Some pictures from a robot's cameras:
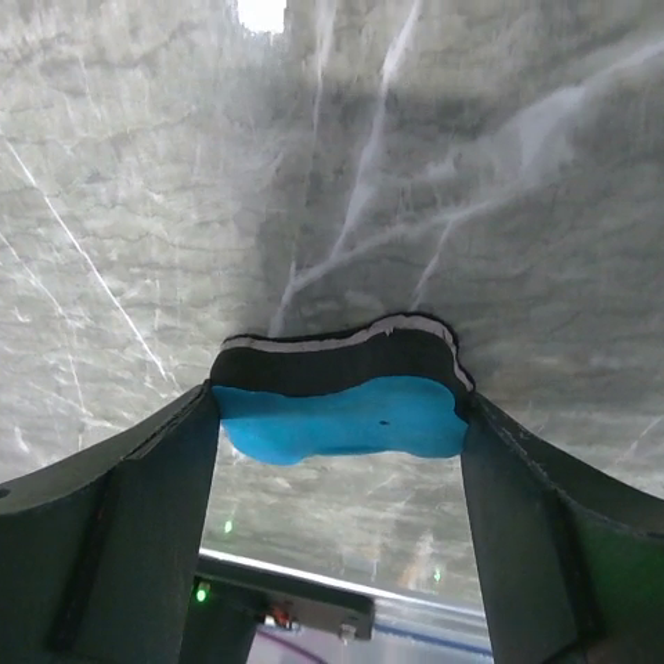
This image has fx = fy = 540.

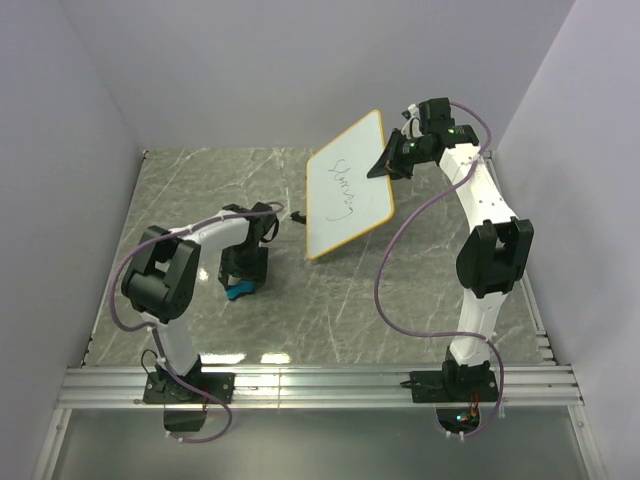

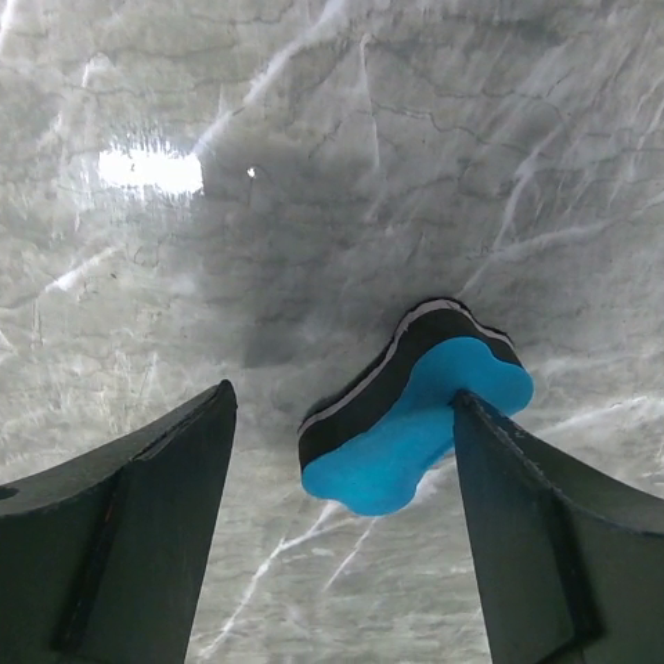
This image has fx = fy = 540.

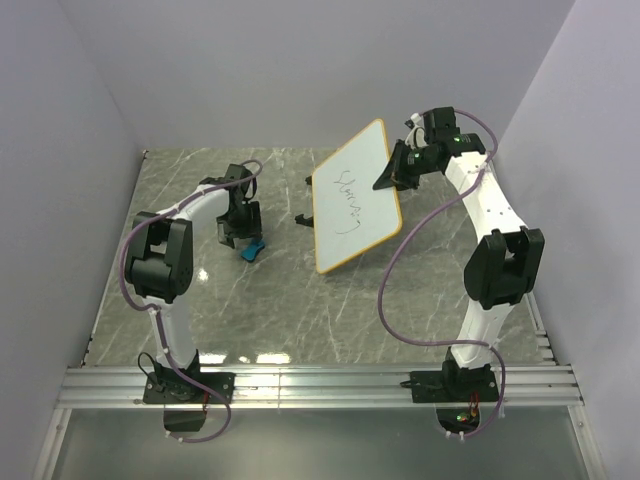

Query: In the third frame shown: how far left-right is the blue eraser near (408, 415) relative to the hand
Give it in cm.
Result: Right 1.8 cm.
